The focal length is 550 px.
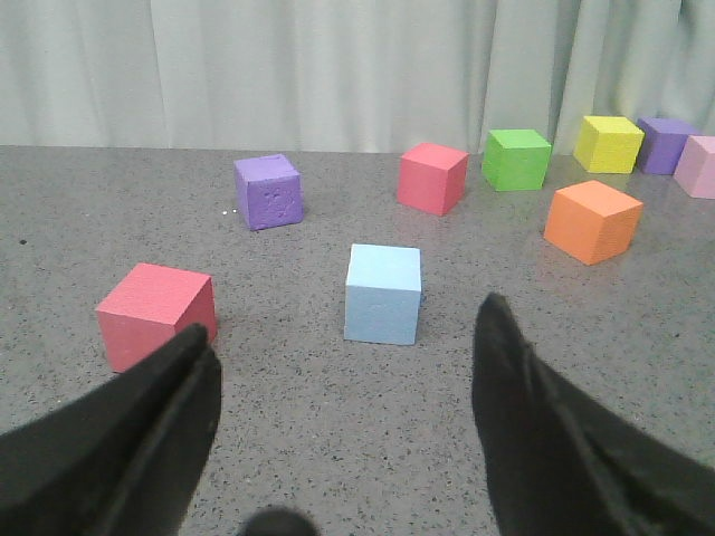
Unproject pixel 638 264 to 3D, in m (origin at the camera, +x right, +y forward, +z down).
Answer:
(0.288, 0.569, 0.022)

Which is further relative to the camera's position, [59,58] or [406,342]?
[59,58]

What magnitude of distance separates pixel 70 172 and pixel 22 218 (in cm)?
11.7

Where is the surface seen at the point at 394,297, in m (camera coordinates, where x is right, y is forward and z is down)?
(0.029, 0.429, 0.043)

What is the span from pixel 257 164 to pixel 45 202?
25.6cm

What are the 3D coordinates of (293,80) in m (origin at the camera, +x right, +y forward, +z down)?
(-0.088, 0.741, -0.219)

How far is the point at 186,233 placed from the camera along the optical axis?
590 millimetres

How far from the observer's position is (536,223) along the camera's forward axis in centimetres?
63.3

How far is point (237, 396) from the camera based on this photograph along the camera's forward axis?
15.89 inches

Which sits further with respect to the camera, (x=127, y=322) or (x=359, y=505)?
(x=127, y=322)

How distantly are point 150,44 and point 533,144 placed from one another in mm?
500

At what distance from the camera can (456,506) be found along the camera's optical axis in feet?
1.11

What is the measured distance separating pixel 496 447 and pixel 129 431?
2.50 inches

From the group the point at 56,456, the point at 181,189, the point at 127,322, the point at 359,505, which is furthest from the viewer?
the point at 181,189

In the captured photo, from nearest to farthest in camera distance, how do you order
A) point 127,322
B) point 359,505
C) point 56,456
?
point 56,456, point 359,505, point 127,322

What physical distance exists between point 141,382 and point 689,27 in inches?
33.75

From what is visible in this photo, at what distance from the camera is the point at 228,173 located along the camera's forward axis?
716 mm

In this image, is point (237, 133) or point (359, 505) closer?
point (359, 505)

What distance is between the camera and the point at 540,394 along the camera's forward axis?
0.09 m

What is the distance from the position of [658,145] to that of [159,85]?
2.194 ft

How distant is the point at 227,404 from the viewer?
39.6 cm

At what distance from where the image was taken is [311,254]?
1.855 ft

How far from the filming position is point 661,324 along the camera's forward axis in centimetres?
48.9
